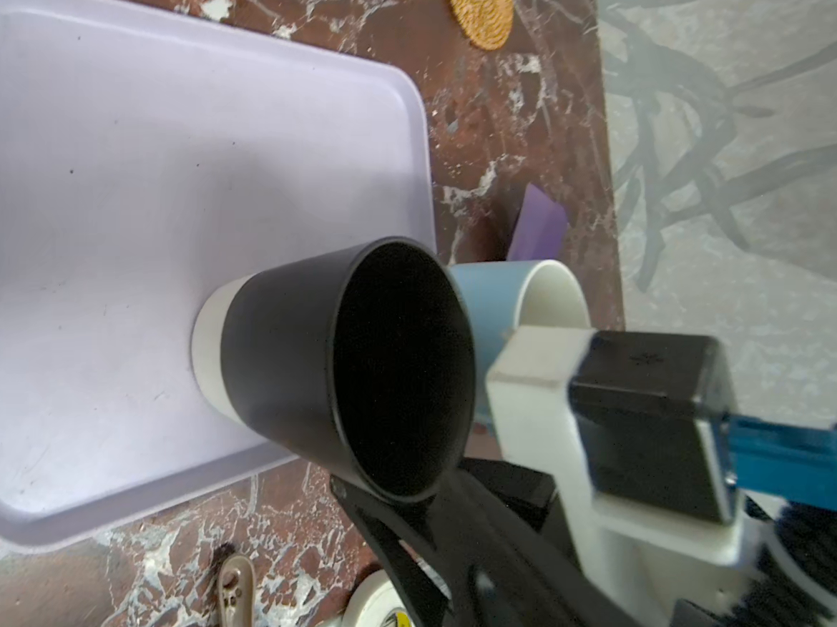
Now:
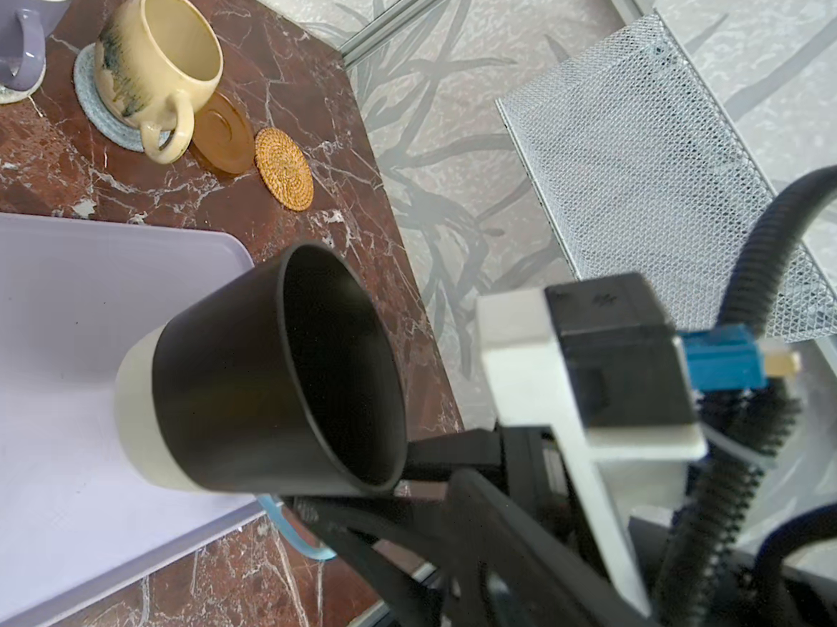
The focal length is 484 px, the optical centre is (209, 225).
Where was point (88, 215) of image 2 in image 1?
[220, 18]
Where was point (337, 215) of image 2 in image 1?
[533, 63]
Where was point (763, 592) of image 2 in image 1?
moved
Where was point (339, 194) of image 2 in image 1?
[541, 33]
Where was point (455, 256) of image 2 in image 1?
[675, 138]
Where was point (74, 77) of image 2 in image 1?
out of view
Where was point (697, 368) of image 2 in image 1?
moved
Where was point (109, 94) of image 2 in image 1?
out of view
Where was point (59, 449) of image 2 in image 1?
[169, 318]
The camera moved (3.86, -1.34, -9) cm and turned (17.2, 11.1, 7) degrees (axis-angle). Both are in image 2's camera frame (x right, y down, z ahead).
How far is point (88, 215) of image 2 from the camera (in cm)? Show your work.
Same point in image 1: (220, 18)
Lens distortion: small, but non-square pixels can throw off triangulation
Depth ~ 38.2 cm
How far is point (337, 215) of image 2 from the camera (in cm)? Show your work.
Same point in image 1: (533, 63)
Lens distortion: small, but non-square pixels can throw off triangulation
Depth ~ 65.1 cm
